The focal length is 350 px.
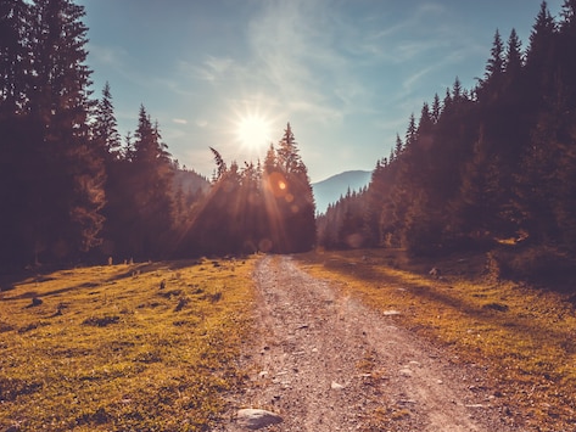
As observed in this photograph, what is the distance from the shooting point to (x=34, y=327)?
14.3 metres

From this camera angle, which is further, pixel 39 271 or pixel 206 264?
pixel 206 264

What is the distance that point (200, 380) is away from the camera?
8895mm

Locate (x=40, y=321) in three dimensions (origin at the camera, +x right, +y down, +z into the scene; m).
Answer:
(-10.32, 4.43, 14.93)

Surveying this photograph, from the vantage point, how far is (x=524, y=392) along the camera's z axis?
8.04m

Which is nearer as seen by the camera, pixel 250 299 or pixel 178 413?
pixel 178 413

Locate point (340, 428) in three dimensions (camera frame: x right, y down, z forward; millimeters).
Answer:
(1004, 4055, 6681)

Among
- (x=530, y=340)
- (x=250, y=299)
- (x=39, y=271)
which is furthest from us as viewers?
(x=39, y=271)

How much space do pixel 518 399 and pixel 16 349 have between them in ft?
45.9

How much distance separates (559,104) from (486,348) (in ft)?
78.7

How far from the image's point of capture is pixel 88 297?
2031 centimetres

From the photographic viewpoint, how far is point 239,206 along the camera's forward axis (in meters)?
73.3

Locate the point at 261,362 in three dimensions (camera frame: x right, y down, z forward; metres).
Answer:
(-0.77, 4.28, 10.32)

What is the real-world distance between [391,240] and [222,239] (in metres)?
32.4

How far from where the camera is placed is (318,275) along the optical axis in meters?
27.3

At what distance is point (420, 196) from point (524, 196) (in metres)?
9.81

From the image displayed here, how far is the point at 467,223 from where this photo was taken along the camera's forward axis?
3151cm

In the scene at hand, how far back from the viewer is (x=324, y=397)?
316 inches

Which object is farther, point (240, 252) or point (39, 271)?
point (240, 252)

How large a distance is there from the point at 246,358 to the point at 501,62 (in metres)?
86.5

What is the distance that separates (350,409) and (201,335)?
6756 mm

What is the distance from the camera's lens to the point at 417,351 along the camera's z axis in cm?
1096

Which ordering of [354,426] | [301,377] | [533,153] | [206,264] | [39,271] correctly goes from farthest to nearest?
[206,264] → [39,271] → [533,153] → [301,377] → [354,426]
